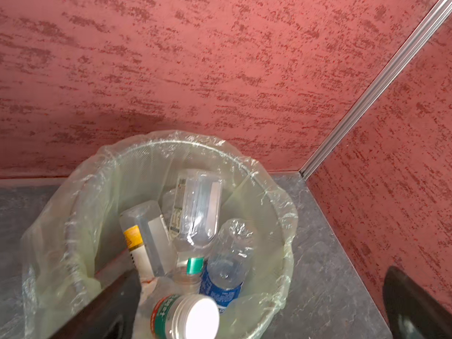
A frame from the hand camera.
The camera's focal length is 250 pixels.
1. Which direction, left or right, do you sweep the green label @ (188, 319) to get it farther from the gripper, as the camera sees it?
left
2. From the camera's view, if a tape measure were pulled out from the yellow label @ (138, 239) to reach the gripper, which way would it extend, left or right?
right
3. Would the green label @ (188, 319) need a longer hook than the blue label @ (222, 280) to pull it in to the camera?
no
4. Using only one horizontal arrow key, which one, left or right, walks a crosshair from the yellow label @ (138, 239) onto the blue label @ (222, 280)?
right
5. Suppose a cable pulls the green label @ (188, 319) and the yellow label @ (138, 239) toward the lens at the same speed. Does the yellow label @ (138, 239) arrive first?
no
